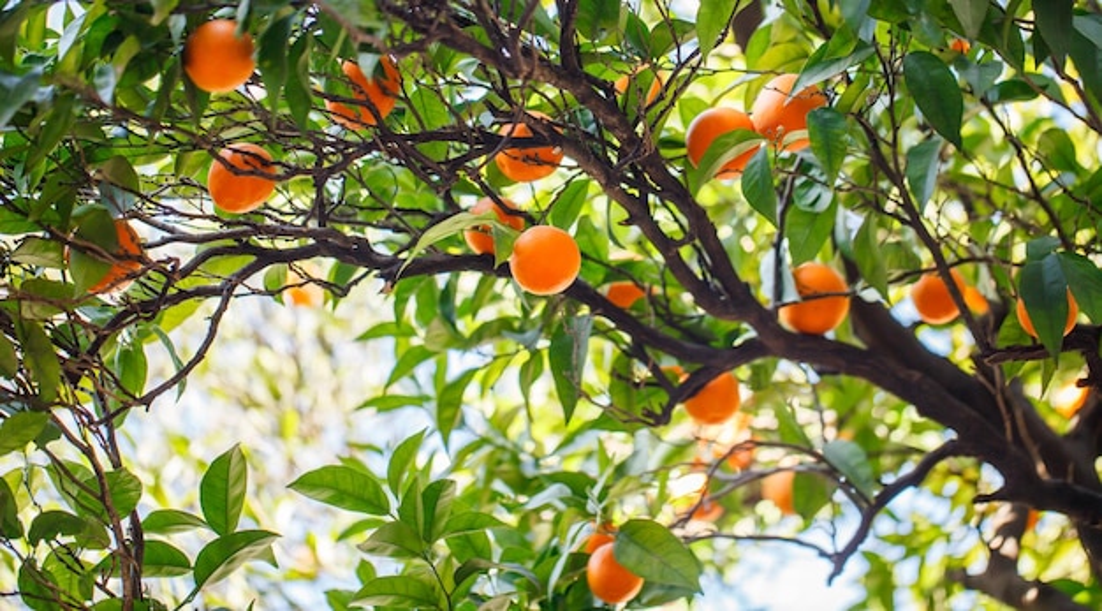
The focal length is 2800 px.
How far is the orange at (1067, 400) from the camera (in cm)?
336.2
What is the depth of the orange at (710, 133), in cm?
268.0
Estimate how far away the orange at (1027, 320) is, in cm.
273.3
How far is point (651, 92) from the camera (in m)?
2.718
